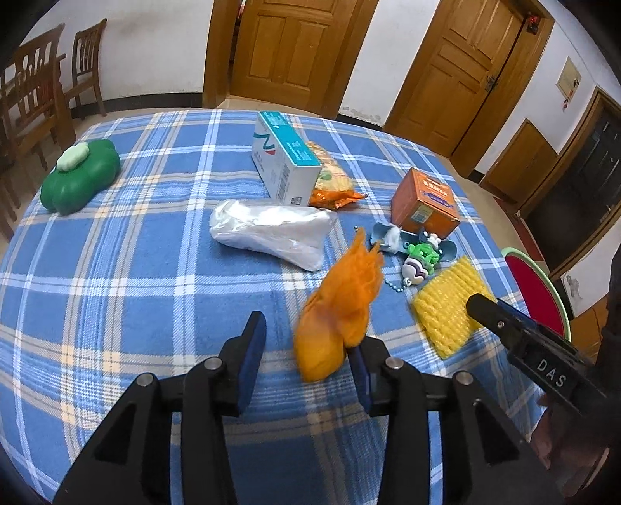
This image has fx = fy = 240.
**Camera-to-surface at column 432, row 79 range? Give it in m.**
About 1.300 m

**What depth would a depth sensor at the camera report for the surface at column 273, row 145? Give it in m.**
About 0.158 m

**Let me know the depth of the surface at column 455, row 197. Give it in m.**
About 0.275 m

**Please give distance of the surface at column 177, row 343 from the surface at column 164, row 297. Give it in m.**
About 0.029 m

